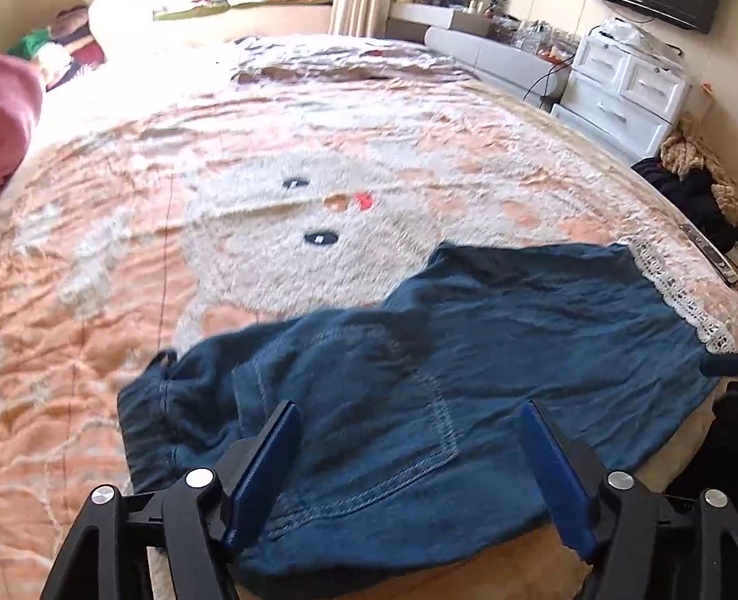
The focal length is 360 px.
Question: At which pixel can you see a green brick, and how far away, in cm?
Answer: Green brick not visible.

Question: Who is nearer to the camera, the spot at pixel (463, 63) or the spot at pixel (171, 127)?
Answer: The spot at pixel (171, 127).

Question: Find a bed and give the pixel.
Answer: (113, 235)

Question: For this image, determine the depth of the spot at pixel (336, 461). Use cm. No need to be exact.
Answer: 15 centimeters.

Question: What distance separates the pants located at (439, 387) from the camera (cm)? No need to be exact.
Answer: 21 centimeters.

